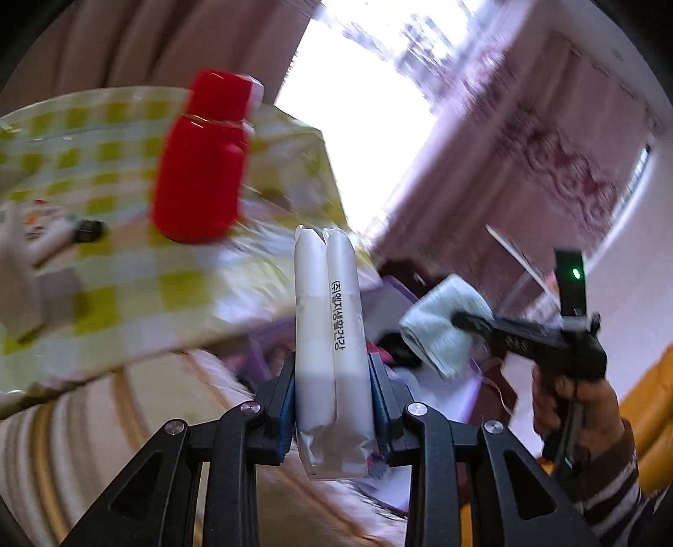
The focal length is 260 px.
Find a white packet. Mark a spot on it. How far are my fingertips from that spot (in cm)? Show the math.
Where the fingertips would meet: at (332, 357), depth ≈ 13.1 cm
White packet: at (314, 361), depth ≈ 10.2 cm
Ahead = object depth − fingertip depth = 10.2 − 13.1 = -2.9 cm
Right of the fingertips ≈ -0.7 cm
Down from the fingertips ≈ -0.6 cm
Straight-line distance = √(ahead² + right² + down²) = √((-2.9)² + (-0.7)² + (-0.6)²) = 3.0 cm
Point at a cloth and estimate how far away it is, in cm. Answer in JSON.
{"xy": [426, 329], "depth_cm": 26.4}
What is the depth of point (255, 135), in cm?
48.0
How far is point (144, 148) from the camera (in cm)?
41.0
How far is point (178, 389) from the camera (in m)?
0.152
